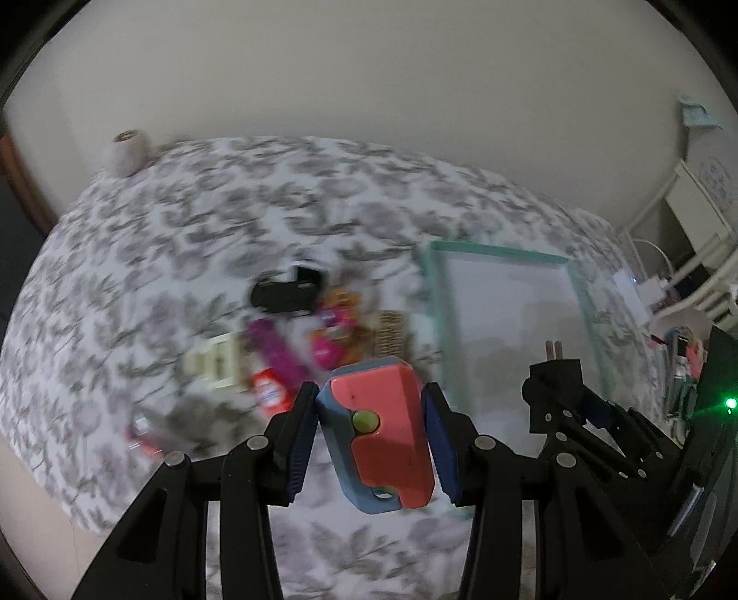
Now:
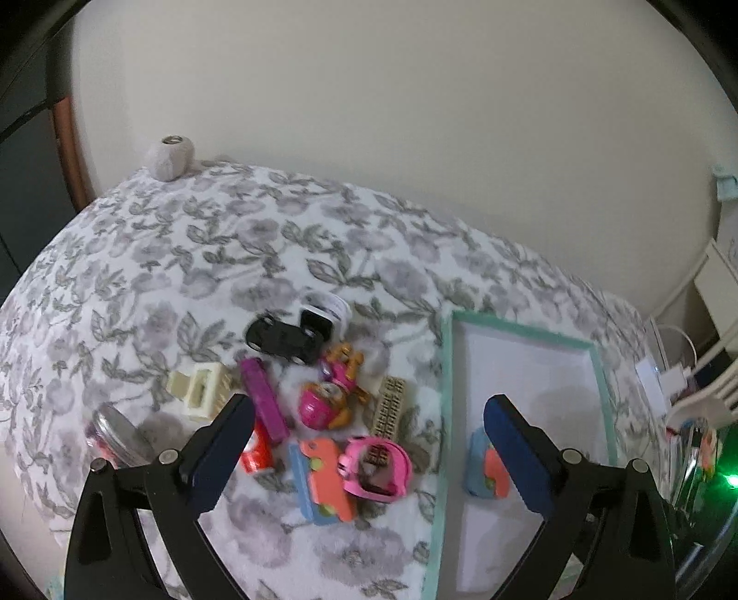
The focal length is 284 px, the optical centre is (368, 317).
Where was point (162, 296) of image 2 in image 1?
[157, 286]
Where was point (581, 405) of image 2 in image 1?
[564, 316]
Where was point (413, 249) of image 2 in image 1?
[384, 189]
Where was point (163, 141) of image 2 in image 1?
[115, 140]
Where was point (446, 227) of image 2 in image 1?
[412, 163]
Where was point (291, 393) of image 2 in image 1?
[301, 343]
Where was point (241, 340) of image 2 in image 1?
[244, 307]
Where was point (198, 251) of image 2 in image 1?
[180, 235]
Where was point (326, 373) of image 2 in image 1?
[328, 318]
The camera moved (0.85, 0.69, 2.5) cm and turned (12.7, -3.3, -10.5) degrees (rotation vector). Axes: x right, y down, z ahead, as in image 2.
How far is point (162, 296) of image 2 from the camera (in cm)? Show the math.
Same point in image 1: (157, 286)
Lens distortion: too large to triangulate
Depth: about 27.8 cm
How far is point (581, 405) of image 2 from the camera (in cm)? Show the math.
Same point in image 1: (564, 316)
Lens distortion: too large to triangulate
Depth: about 27.2 cm
